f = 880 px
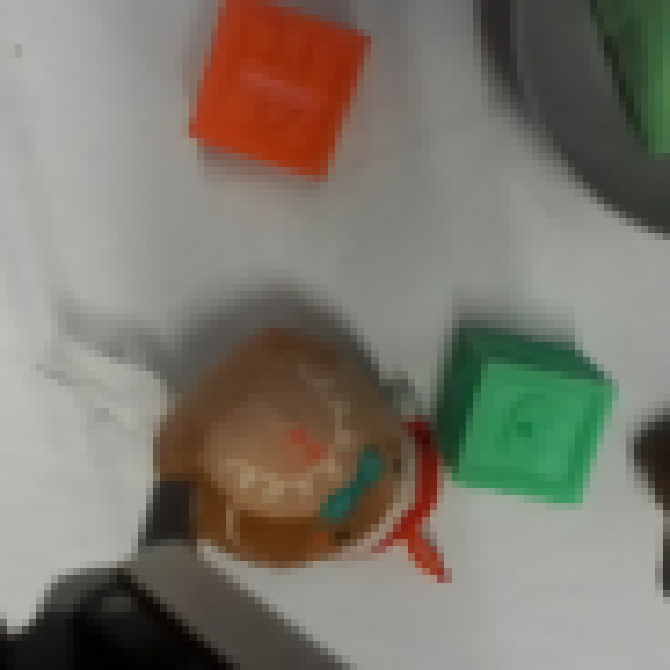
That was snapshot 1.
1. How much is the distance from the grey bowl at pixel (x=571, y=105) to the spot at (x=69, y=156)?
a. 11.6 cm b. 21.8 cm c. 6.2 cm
b.
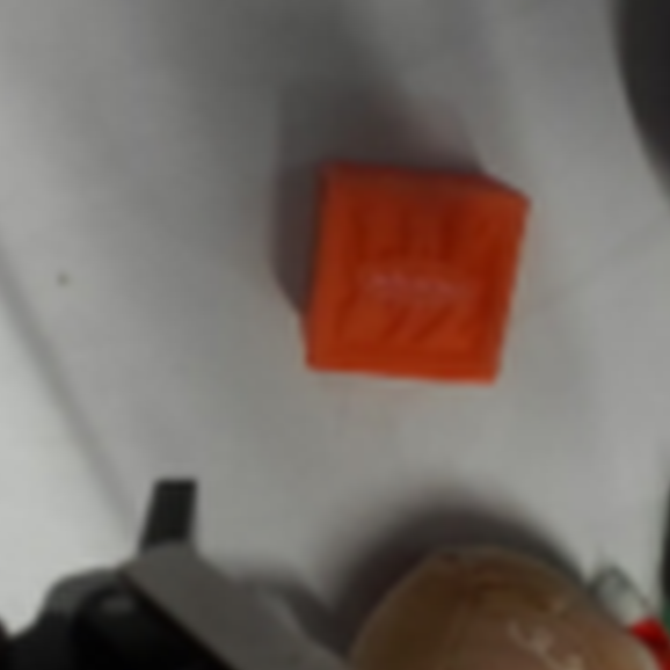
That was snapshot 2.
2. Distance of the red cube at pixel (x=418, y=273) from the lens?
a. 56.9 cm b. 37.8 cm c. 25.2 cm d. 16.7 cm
c.
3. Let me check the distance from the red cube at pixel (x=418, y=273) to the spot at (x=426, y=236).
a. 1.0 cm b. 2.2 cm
a.
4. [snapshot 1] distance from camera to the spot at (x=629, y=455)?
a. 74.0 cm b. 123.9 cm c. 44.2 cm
c.
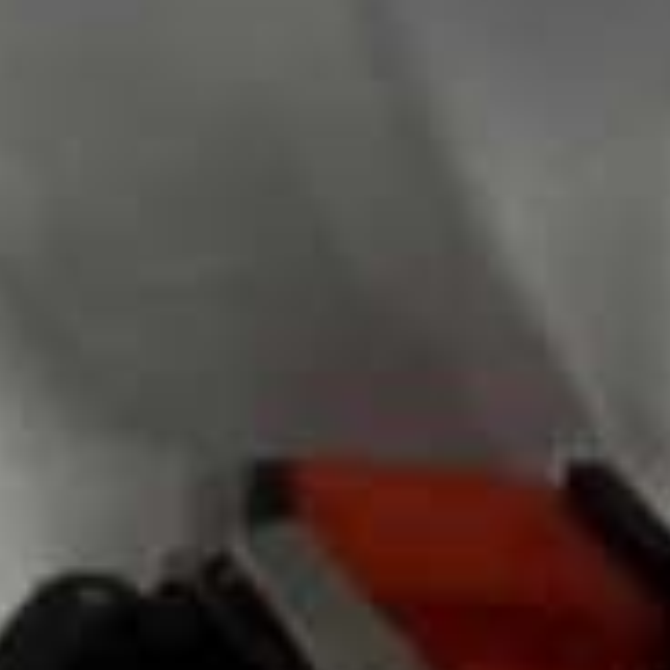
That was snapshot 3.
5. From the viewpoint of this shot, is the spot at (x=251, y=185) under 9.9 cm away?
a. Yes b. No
b.
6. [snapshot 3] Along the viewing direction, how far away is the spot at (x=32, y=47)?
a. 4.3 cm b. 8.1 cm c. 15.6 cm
c.
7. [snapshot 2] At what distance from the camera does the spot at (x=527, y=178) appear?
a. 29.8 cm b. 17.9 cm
a.
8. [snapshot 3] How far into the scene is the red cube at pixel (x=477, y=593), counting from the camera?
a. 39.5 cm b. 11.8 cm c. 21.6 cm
b.
